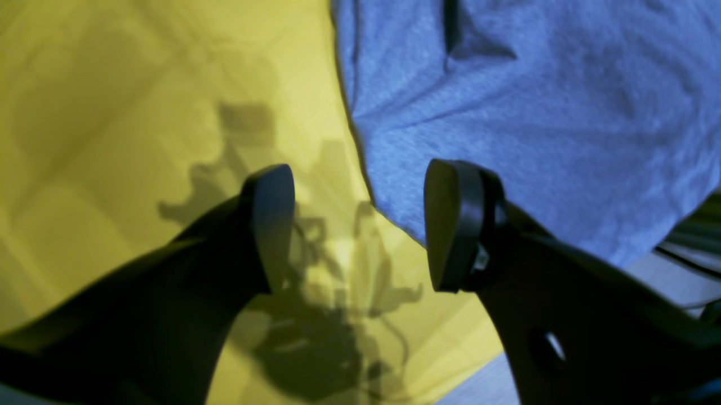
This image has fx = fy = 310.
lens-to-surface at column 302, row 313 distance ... 12 inches
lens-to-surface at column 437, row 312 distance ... 12 inches
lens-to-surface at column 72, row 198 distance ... 11 inches
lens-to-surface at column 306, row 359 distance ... 12 inches
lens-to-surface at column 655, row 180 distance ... 12 inches
